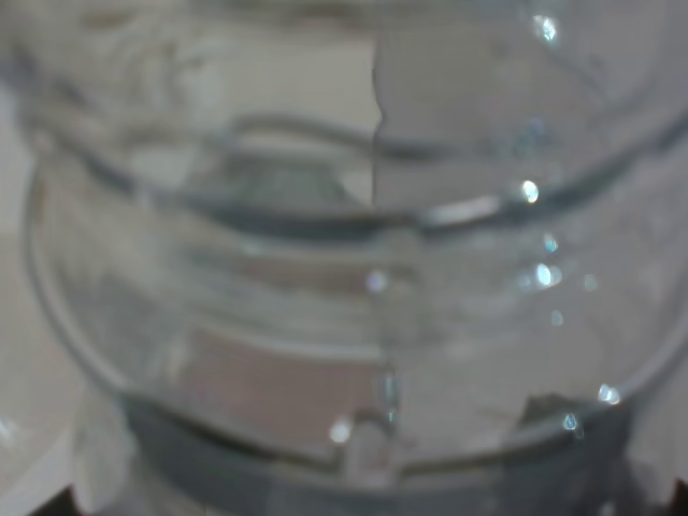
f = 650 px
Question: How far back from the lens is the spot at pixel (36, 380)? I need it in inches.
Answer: Approximately 8.5 inches.

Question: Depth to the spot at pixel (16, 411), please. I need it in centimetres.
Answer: 21.3 centimetres, roughly.

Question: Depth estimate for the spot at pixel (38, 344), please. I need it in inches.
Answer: Around 8.4 inches.

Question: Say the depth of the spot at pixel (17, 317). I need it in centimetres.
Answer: About 21.0 centimetres from the camera.

